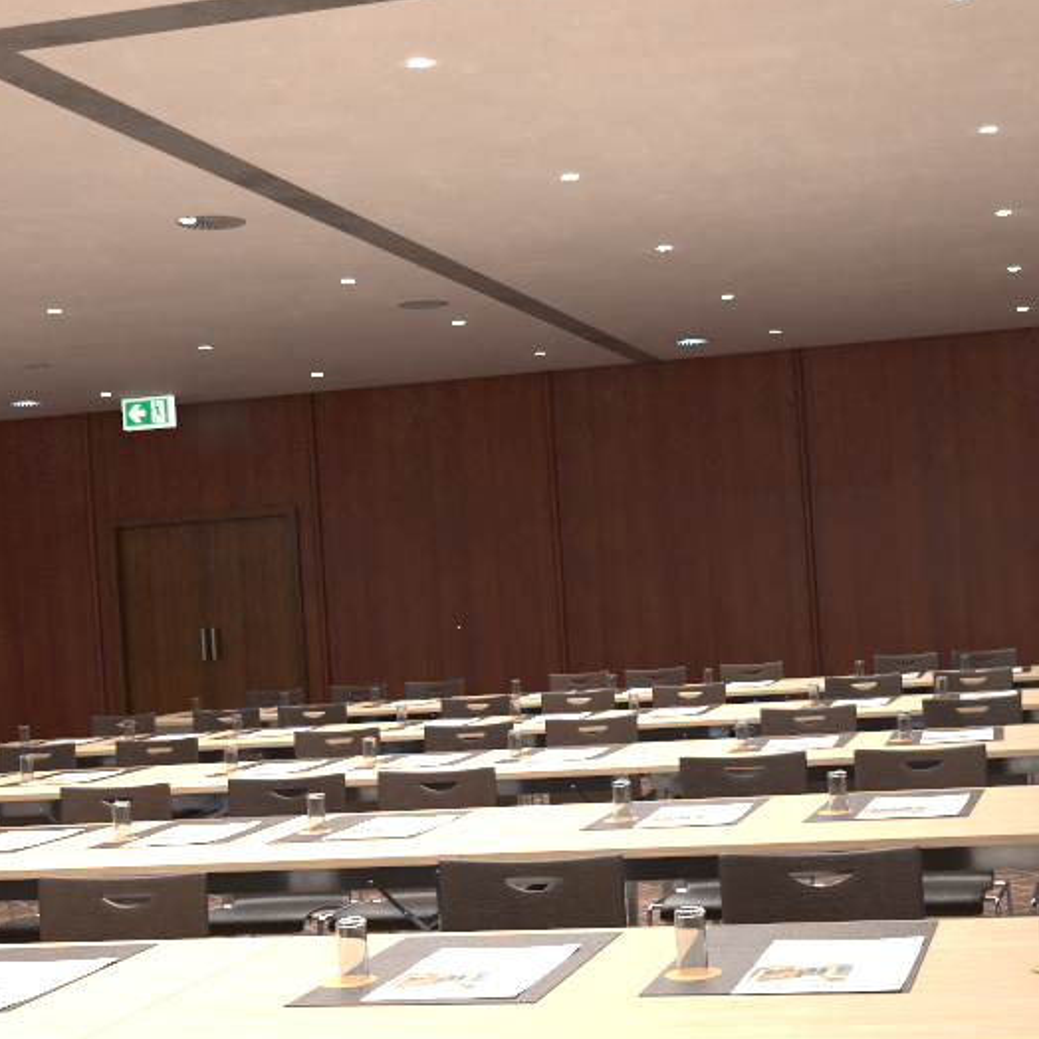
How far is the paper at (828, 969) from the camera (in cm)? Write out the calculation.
Edge pixels: (751, 968), (915, 964)
True span ≈ 28.9 cm
Span in the image = √((915 - 751)² + (968 - 964)²) = 164 px
Focal length ≈ 1760 px
Depth = focal length · true span / span in the image = 1760 · 28.9 / 164 = 310.1 cm
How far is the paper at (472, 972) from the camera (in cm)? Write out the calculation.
Edge pixels: (364, 998), (579, 945)
True span ≈ 40.9 cm
Span in the image = √((579 - 364)² + (998 - 945)²) = 221 px
Depth = focal length · true span / span in the image = 1760 · 40.9 / 221 = 325.7 cm
